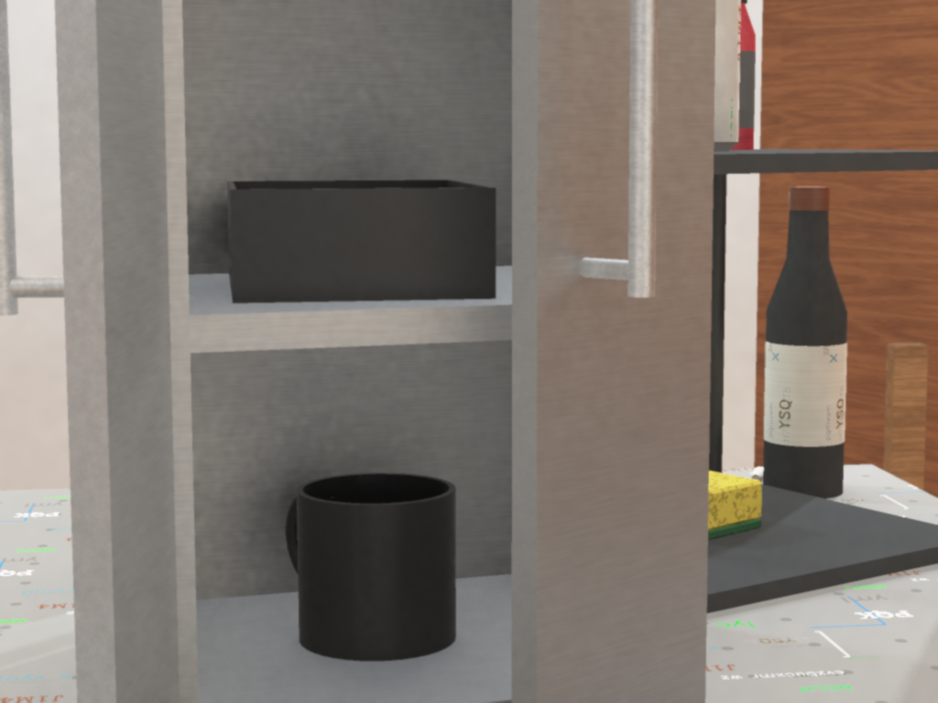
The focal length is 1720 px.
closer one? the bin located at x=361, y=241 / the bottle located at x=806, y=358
The bin.
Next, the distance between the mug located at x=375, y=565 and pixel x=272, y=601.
13 centimetres.
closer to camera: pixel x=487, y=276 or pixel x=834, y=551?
Pixel x=487, y=276.
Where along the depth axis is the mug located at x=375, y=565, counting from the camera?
83 centimetres.
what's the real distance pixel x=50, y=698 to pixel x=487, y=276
30 centimetres.
